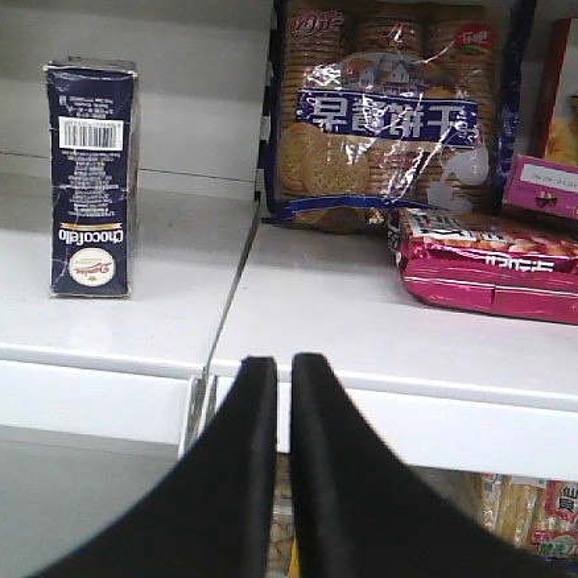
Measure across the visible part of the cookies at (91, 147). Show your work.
True size ≈ 12.5 cm
Edges: (91, 61), (91, 297)
Size in the image = 297 - 61 = 236 px
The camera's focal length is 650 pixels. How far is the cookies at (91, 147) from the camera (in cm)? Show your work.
Depth = focal length * true size / size in the image = 650 * 12.5 / 236 = 34.4 cm
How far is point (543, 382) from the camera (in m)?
0.296
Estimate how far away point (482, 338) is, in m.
0.339
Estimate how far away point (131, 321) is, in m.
0.339
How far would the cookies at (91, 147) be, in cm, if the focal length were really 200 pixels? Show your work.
Depth = focal length * true size / size in the image = 200 * 12.5 / 236 = 10.6 cm
